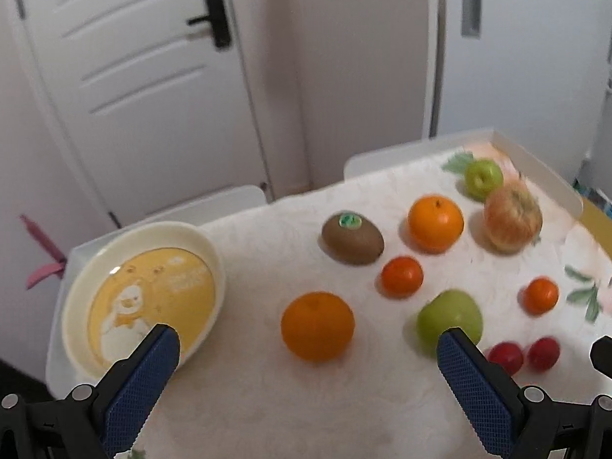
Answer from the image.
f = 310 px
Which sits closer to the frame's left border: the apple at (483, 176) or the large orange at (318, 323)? the large orange
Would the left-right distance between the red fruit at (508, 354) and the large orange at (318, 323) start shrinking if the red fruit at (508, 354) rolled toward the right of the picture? no
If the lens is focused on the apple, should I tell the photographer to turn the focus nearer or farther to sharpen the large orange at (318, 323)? nearer
